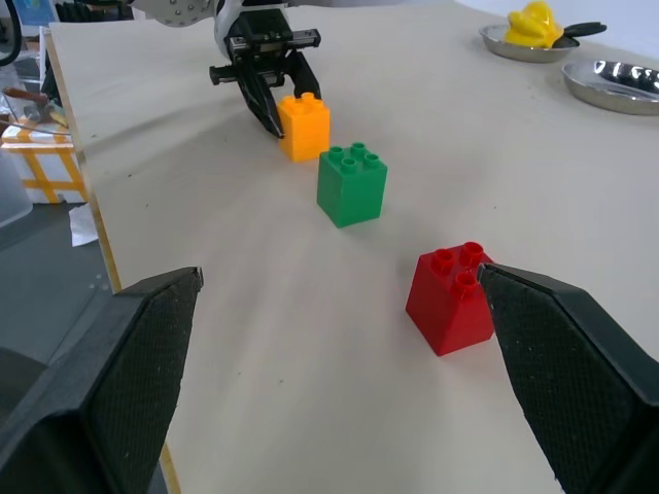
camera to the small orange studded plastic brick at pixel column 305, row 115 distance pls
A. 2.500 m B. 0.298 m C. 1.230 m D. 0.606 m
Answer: B
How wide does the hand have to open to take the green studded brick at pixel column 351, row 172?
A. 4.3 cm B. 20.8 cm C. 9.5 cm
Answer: A
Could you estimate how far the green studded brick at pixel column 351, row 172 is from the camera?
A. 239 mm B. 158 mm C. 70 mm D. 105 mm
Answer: A
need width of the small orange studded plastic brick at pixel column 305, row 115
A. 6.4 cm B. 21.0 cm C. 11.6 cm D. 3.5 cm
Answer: D
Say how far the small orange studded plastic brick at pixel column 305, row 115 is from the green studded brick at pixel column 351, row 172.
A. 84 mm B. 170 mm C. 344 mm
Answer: A
